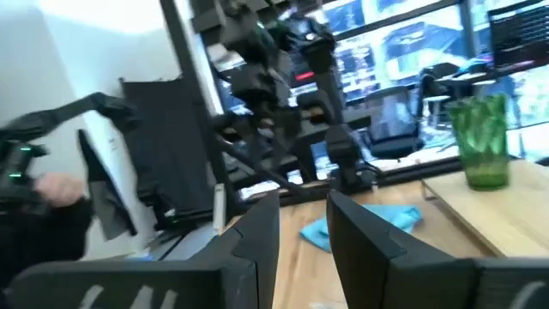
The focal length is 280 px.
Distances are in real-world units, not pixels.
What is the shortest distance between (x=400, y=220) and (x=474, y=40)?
3.862 meters

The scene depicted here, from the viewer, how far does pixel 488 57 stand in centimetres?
209.3

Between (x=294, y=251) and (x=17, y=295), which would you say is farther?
(x=294, y=251)

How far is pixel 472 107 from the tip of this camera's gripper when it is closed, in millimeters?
481

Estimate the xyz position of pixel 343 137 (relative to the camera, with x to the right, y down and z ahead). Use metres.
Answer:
(0.163, -0.046, 0.728)

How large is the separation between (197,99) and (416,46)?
11.828ft

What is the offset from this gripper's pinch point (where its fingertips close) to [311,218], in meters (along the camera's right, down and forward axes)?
(0.066, 0.137, 0.581)

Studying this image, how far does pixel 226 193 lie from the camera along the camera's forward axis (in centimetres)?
83.7

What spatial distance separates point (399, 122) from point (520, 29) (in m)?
1.504

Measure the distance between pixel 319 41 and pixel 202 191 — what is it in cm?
309.1

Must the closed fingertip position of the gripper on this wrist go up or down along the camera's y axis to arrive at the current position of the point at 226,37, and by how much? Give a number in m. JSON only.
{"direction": "up", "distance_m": 0.184}

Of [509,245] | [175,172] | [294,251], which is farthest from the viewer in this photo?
[175,172]

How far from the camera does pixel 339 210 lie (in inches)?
3.48

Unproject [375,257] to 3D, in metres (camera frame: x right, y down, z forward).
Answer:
(0.022, 0.024, 0.065)

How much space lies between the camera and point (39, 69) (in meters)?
2.636

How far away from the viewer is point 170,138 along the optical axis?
3324 mm

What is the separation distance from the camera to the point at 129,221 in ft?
9.308

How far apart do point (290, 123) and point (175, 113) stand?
336.4cm

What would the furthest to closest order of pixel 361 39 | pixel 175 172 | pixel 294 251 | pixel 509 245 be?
pixel 361 39, pixel 175 172, pixel 294 251, pixel 509 245

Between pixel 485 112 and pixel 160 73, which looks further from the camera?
pixel 160 73

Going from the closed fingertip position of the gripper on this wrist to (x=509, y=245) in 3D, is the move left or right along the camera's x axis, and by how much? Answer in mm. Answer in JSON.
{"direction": "right", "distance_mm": 281}

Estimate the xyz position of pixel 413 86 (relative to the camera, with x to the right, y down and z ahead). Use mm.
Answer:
(1709, -895, 3596)

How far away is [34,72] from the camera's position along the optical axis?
8.664 ft

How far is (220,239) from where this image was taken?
0.067 meters

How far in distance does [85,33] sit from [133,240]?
2227 mm

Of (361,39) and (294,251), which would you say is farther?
(361,39)

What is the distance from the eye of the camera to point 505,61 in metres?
2.018
